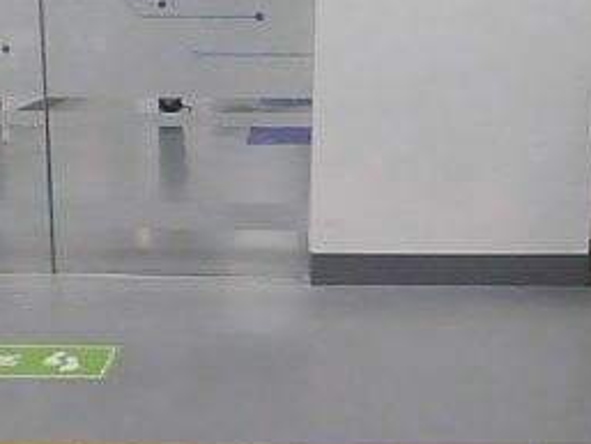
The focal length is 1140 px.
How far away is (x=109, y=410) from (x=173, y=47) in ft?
4.800

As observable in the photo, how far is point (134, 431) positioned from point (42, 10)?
5.576 ft

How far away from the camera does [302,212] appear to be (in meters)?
3.805

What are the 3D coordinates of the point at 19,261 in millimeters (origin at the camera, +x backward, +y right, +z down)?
(-3846, -937, 135)

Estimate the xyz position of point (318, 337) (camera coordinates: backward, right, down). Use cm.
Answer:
(-320.8, 6.8, 32.9)

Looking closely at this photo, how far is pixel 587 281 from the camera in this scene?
150.44 inches

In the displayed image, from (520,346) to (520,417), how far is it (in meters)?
0.531

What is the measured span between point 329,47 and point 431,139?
0.445 m

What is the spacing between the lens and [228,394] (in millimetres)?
2762

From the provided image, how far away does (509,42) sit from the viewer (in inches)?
145.04

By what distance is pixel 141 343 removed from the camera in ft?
10.334

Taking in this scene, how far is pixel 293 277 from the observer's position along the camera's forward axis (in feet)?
12.615

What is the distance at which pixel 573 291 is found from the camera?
3703mm

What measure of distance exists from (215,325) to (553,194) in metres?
1.240

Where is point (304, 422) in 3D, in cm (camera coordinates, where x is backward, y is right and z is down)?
(-260.1, 2.3, 46.5)

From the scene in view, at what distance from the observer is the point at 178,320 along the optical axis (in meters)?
3.366

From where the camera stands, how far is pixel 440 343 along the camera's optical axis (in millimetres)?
3169
